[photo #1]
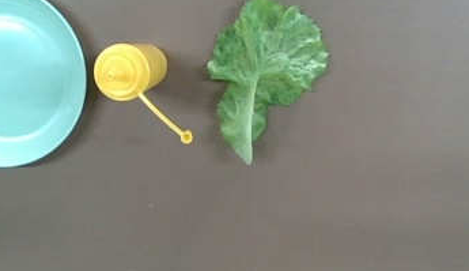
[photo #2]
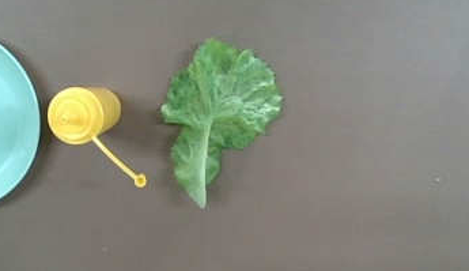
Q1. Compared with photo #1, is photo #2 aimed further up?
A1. yes

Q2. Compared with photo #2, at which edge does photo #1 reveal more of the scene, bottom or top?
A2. bottom

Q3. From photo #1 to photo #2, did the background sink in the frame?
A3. yes

